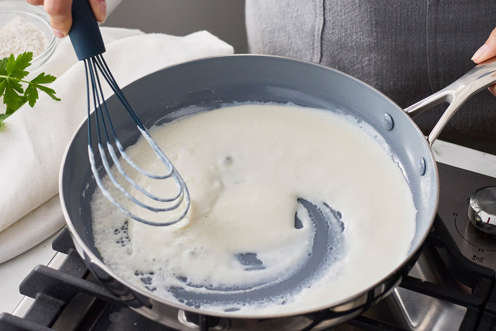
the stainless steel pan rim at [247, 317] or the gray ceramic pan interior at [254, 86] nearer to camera Comparing how far the stainless steel pan rim at [247, 317] and the gray ceramic pan interior at [254, 86] are from the camera, the nearer is the stainless steel pan rim.
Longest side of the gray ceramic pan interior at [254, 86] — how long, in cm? Physically, the gray ceramic pan interior at [254, 86] is about 29 cm in length.
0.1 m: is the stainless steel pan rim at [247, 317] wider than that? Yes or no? Yes.
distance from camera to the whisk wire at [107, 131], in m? The whisk wire at [107, 131] lies at roughly 0.79 m from the camera.
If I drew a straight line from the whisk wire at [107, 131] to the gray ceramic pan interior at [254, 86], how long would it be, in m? The direct distance between the whisk wire at [107, 131] and the gray ceramic pan interior at [254, 86] works out to 0.13 m.
